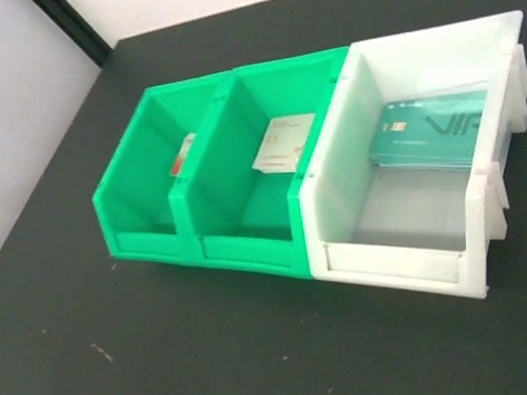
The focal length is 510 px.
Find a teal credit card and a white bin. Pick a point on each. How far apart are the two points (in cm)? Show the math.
Teal credit card: pixel (424, 134), depth ≈ 39.1 cm
White bin: pixel (395, 228), depth ≈ 38.9 cm
Difference in the image plane ≈ 7.7 cm
Depth difference = 39.1 − 38.9 = 0.2 cm
Distance = √(difference in the image plane² + depth difference²) = √(7.7² + 0.2²) = 7.7 cm
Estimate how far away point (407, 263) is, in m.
0.330
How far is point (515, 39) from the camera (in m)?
0.315
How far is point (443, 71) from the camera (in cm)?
37.6
